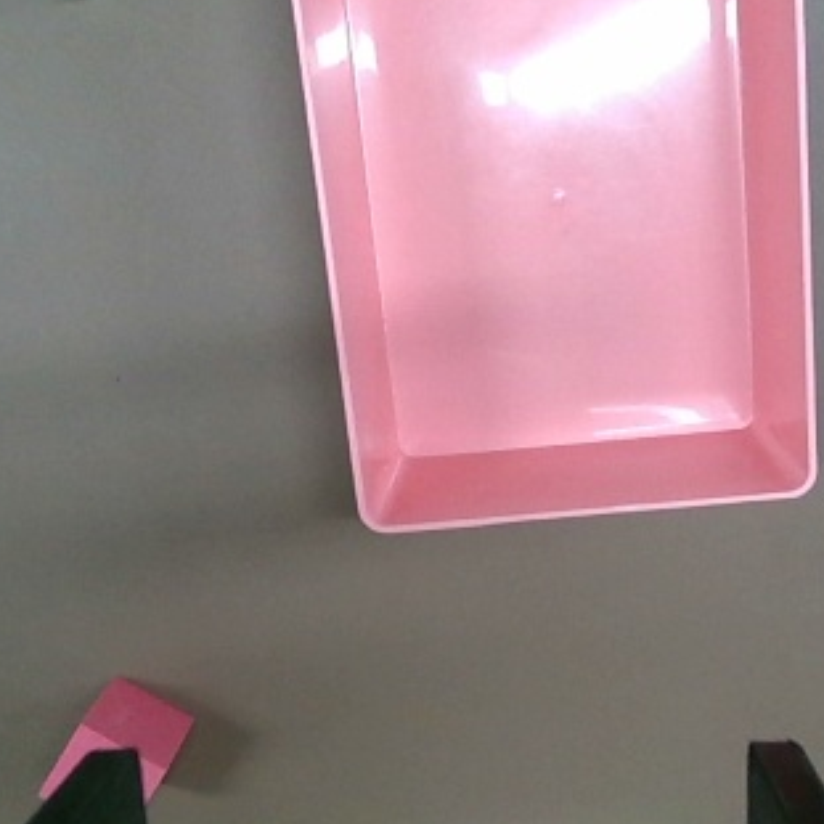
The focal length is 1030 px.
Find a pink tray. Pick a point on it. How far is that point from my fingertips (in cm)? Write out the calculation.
Where the fingertips would meet: pixel (446, 759), depth ≈ 16.4 cm
Pink tray: pixel (552, 49), depth ≈ 57.9 cm
Forward = object depth - fingertip depth = 57.9 - 16.4 = 41.5 cm
Right of the fingertips ≈ 3.2 cm
Down from the fingertips ≈ -25.0 cm
Total distance = sqrt(forward^2 + right^2 + down^2) = sqrt(41.5^2 + 3.2^2 + (-25.0)^2) = 48.6 cm
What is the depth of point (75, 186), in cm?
59.9
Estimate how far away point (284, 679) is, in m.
0.672
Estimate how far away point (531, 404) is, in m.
0.627
